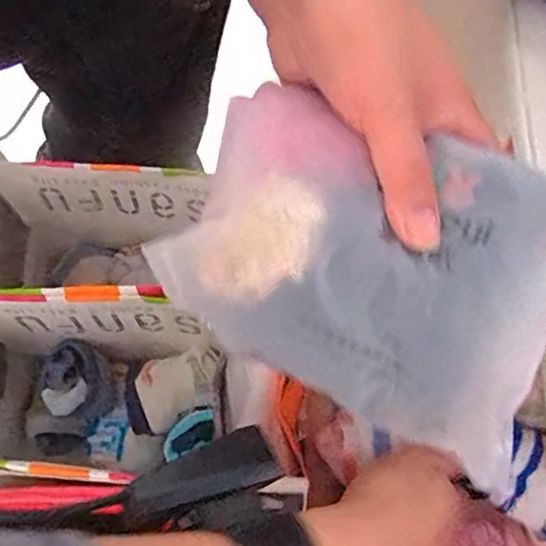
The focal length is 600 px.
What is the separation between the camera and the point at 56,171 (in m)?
0.41

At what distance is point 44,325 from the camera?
1.326 ft

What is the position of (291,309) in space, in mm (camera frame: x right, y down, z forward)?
(7, 14, 230)

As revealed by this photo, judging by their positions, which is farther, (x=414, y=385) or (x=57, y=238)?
(x=57, y=238)

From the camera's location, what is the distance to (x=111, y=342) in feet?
1.42

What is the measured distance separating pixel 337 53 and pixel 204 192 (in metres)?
0.20

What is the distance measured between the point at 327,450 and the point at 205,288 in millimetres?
171

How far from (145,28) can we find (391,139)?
0.970 ft

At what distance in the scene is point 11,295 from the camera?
0.37 m

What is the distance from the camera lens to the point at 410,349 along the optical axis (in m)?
0.24

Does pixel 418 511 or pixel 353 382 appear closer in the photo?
pixel 353 382

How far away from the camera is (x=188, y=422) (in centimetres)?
41.3

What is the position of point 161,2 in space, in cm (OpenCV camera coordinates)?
(-7.9, -19.3, 44.0)

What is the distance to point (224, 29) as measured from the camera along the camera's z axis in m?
0.48

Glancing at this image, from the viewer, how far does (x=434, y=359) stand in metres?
0.24

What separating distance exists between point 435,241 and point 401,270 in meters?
0.02

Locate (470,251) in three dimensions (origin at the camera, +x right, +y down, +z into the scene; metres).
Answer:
(0.081, -0.009, 0.243)

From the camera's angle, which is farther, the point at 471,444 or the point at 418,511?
the point at 418,511

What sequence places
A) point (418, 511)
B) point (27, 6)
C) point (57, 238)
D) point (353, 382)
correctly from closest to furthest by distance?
point (353, 382) < point (418, 511) < point (27, 6) < point (57, 238)

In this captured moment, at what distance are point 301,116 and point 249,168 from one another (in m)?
0.04

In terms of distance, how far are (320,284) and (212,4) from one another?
0.31 m

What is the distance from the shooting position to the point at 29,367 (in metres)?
0.47

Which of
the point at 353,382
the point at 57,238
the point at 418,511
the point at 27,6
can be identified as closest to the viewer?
the point at 353,382
